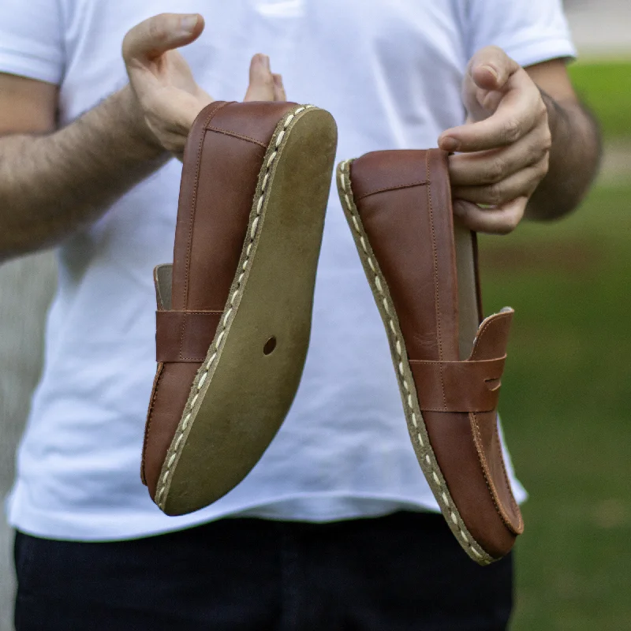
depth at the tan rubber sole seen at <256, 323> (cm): 94.9
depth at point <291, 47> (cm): 110.8
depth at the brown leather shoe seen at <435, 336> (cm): 96.2
